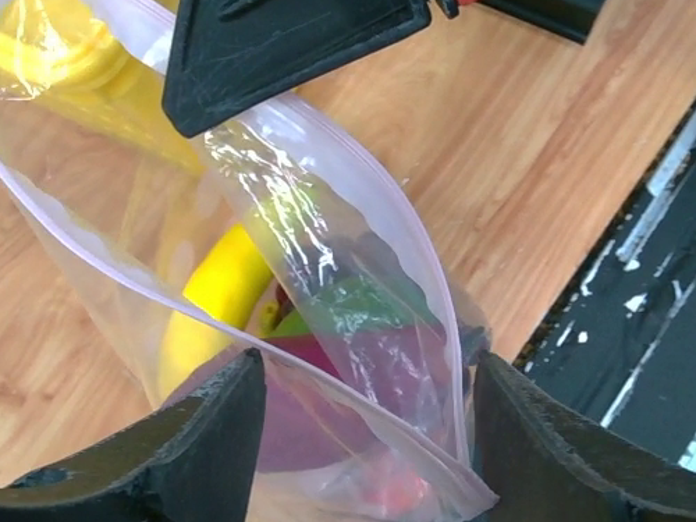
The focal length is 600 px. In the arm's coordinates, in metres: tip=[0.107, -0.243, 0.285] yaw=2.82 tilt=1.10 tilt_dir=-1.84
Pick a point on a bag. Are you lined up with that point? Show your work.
Bag: pixel (313, 294)
Going straight down, the gripper lands at: (410, 400)
Error right in the picture ≈ -0.021 m
Error up in the picture ≈ 0.024 m
Picture right, in the arm's axes = (cos(yaw), sin(yaw)) = (cos(2.82), sin(2.82)) = (-0.949, 0.316)
Picture up, in the arm's axes = (-sin(yaw), cos(yaw)) = (-0.316, -0.949)
Move = error right × picture right + error up × picture up = -0.021 × (-0.949, 0.316) + 0.024 × (-0.316, -0.949) = (0.012, -0.029) m
Goal = tip + move = (0.107, -0.243) + (0.012, -0.029) = (0.119, -0.272) m
Distance to move = √(0.012² + (-0.029)²) = 0.031 m
Lined up (within 0.02 m)? 0.031 ≥ 0.02, so no
